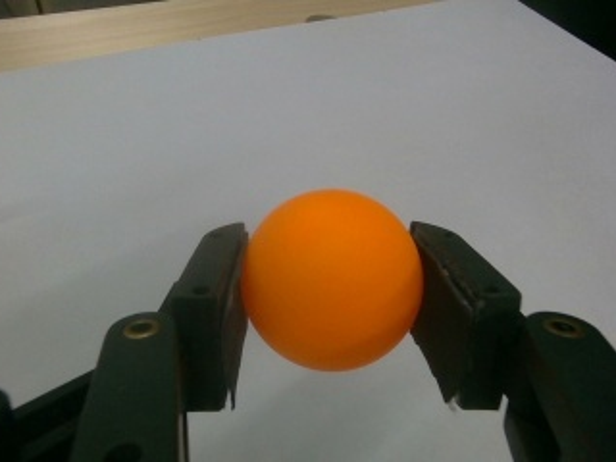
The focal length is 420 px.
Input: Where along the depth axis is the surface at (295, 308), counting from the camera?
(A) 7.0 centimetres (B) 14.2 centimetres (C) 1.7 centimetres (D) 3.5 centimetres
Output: (A) 7.0 centimetres
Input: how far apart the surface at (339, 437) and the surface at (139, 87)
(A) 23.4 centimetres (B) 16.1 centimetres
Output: (A) 23.4 centimetres
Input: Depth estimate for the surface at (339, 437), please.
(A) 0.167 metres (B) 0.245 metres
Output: (A) 0.167 metres
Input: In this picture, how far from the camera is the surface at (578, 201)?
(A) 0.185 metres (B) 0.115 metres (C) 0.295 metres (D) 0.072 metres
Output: (C) 0.295 metres
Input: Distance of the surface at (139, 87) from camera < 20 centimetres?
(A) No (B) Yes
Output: (A) No
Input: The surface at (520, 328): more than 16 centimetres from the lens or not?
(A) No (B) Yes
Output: (A) No
